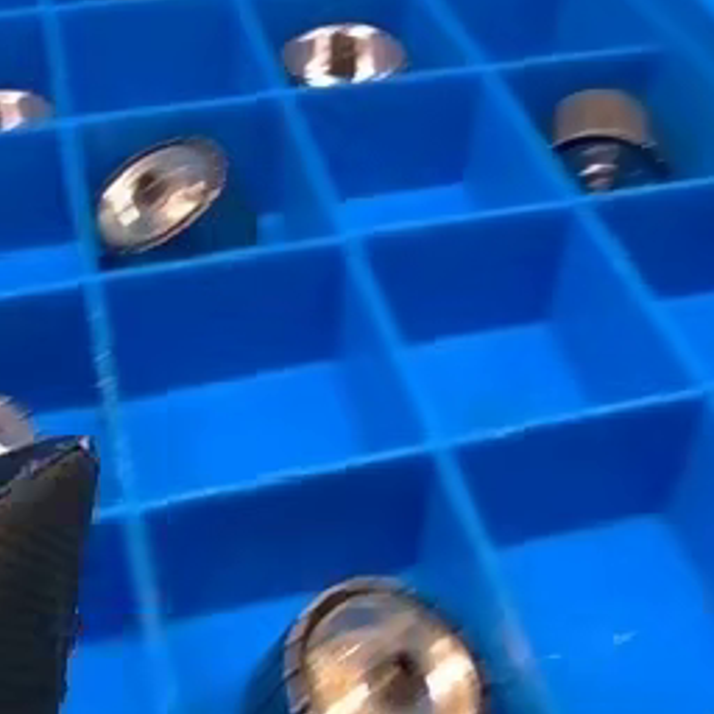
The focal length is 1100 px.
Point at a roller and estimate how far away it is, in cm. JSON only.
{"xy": [369, 687], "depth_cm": 16.6}
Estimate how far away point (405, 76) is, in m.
0.267
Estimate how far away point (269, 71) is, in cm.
27.0
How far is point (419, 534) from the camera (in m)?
0.201
